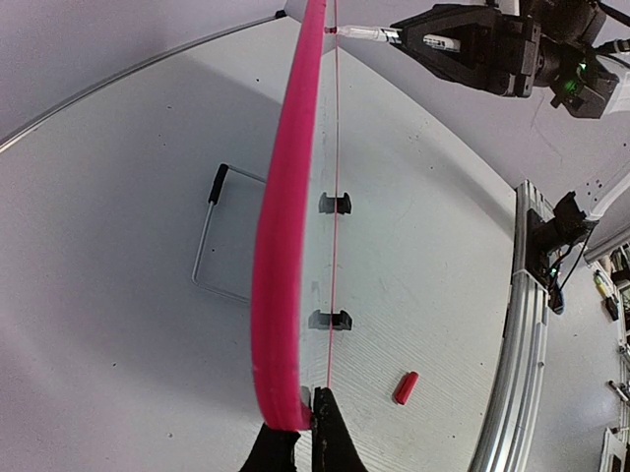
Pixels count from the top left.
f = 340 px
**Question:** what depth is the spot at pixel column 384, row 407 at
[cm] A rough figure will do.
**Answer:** roughly 33 cm

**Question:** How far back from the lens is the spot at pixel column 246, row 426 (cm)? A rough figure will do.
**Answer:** roughly 27 cm

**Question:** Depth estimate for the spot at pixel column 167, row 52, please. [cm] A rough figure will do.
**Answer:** roughly 49 cm

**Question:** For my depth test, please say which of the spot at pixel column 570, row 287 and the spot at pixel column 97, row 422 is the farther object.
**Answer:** the spot at pixel column 570, row 287

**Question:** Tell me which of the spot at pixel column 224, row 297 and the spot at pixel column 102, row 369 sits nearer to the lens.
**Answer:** the spot at pixel column 102, row 369

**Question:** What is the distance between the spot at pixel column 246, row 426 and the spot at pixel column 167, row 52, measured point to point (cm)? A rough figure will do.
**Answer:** roughly 56 cm

